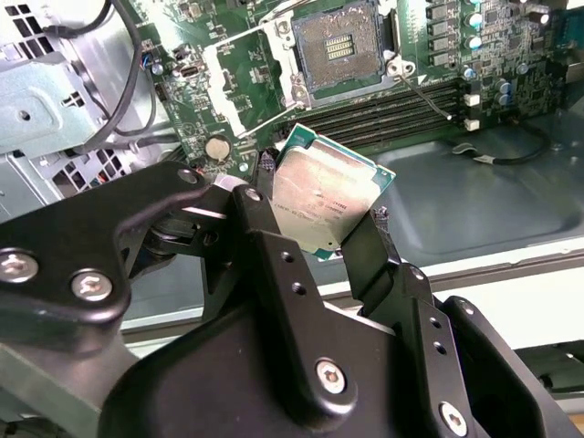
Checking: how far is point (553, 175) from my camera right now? 23.1 centimeters.
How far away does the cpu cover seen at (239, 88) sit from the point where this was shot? Estimated at 27.7 centimeters.
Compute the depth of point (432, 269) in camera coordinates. Depth: 18.3 centimeters.
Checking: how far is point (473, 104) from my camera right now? I'd say 26.3 centimeters.
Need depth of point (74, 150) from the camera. 23.5 centimeters or so.
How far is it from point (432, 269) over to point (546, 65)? Looks like 19.8 centimeters.
